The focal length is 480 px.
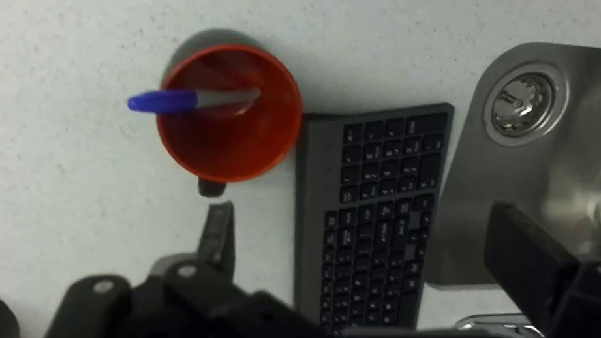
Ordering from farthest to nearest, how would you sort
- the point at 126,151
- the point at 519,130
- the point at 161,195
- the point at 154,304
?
1. the point at 519,130
2. the point at 161,195
3. the point at 126,151
4. the point at 154,304

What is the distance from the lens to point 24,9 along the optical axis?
0.305 metres

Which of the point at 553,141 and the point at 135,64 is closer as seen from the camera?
the point at 135,64

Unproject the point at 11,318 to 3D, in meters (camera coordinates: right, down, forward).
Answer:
(-0.254, 0.131, 0.406)

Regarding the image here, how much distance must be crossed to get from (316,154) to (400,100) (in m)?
0.086

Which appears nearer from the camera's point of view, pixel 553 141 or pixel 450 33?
pixel 450 33

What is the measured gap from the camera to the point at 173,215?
403 millimetres

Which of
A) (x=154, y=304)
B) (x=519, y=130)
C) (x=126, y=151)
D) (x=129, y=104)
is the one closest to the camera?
(x=154, y=304)

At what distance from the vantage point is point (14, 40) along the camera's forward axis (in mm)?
312

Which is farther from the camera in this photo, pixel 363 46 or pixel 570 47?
pixel 570 47

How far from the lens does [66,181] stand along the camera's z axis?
36.7cm

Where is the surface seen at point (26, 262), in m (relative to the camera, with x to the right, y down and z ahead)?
(-0.232, 0.079, 0.391)

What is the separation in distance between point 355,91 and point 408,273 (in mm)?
197

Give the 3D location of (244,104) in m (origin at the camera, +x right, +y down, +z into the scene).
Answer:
(-0.042, -0.048, 0.353)

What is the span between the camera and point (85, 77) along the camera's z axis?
33.4 cm

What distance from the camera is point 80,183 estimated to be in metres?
0.370

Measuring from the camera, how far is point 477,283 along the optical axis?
54.1 centimetres

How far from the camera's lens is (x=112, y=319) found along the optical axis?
9.7 centimetres

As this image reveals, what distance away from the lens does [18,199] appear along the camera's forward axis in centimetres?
36.4

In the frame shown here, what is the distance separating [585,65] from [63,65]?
0.454m

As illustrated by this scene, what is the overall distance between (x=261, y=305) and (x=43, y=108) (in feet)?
1.016

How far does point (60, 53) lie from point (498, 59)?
34.0cm
